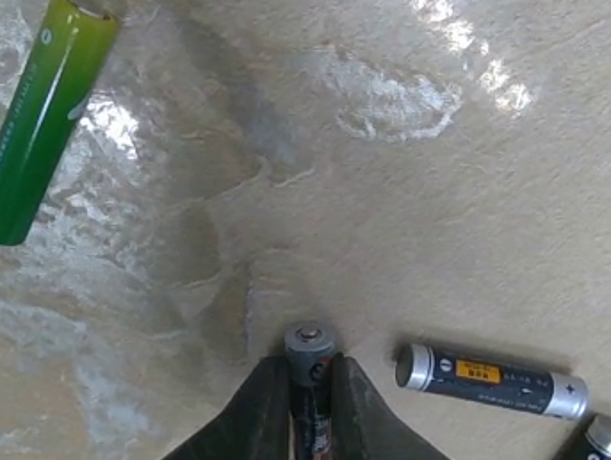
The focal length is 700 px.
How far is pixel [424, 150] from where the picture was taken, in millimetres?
130 mm
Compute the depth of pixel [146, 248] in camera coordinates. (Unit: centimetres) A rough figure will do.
13 cm
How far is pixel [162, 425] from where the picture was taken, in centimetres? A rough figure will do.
15 cm
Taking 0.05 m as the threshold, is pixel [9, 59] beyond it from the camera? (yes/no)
yes
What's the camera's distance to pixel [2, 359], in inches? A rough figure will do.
6 in
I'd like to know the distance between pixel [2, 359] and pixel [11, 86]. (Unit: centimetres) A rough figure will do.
6 cm
